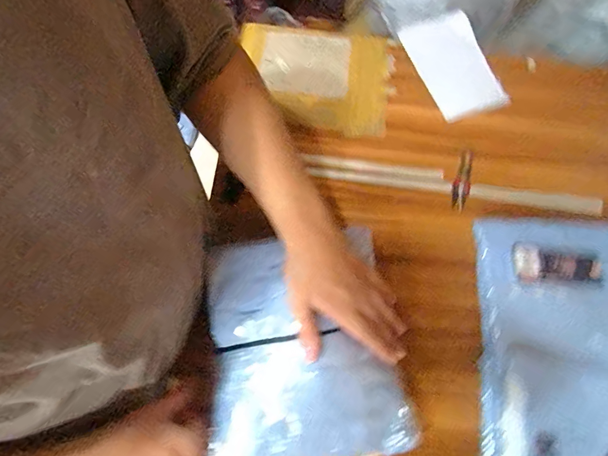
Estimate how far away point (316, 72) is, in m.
0.623
